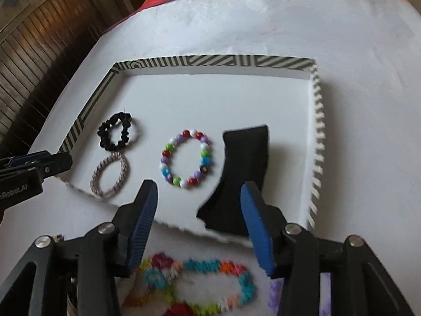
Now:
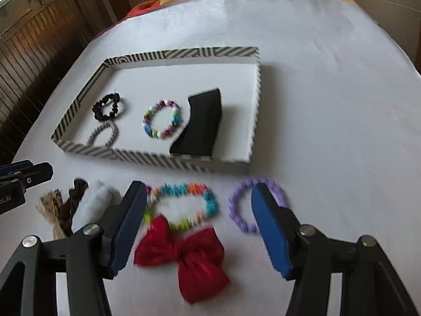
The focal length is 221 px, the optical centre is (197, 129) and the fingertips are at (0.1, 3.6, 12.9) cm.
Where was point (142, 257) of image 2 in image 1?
out of view
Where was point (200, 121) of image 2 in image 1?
[241, 175]
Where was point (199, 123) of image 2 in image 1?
[240, 177]
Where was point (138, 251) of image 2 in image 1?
out of view
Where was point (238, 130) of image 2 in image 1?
[289, 185]
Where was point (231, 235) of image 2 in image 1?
out of view
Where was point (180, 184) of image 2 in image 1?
[210, 260]
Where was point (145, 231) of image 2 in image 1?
[163, 311]
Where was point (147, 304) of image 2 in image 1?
out of view
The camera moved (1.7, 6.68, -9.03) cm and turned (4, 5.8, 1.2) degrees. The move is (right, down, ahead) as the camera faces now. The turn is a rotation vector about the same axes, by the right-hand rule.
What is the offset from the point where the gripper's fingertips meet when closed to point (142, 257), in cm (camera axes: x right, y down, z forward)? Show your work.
Match in image 1: out of view, so can't triangulate
Depth by eye ≈ 20.6 cm
Right of the camera ≈ -6.0 cm
Down from the camera ≈ 13.9 cm
Offset = (right, down, depth) - fingertips = (-6.0, 13.9, 20.6) - (0.1, 3.6, 12.9) = (-6.1, 10.3, 7.7) cm
Between the fingers? no
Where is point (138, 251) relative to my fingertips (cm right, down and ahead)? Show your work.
Match in image 1: out of view, so can't triangulate
Depth by eye ≈ 21.0 cm
Right of the camera ≈ -6.4 cm
Down from the camera ≈ 13.4 cm
Offset = (right, down, depth) - fingertips = (-6.4, 13.4, 21.0) - (0.1, 3.6, 12.9) = (-6.5, 9.8, 8.1) cm
Between the fingers? no
